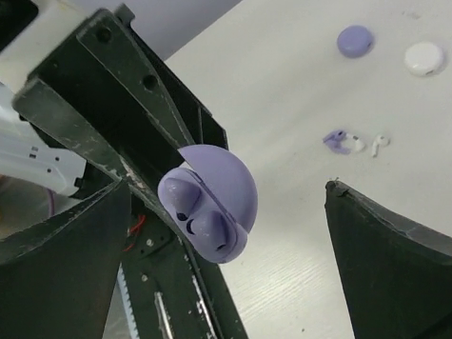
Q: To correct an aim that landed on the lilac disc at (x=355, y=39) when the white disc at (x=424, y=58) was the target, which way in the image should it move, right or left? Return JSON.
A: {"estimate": "right"}
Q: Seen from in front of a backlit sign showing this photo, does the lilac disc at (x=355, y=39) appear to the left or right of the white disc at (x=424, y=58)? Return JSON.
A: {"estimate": "left"}
